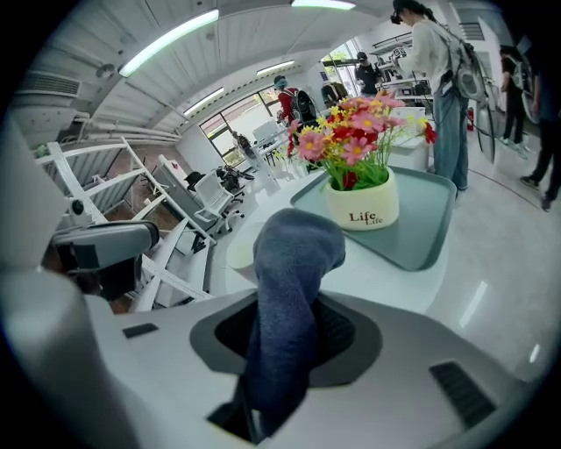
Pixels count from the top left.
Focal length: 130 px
> Which object lies further away from the lens, the spot at [329, 281] or the spot at [238, 221]?
The spot at [238, 221]
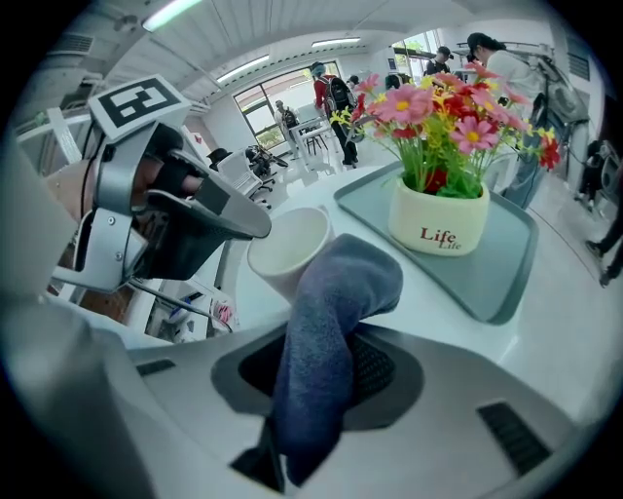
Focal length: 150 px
> Which object lies further away from the lens, the spot at [425, 320] or the spot at [427, 134]?
The spot at [425, 320]
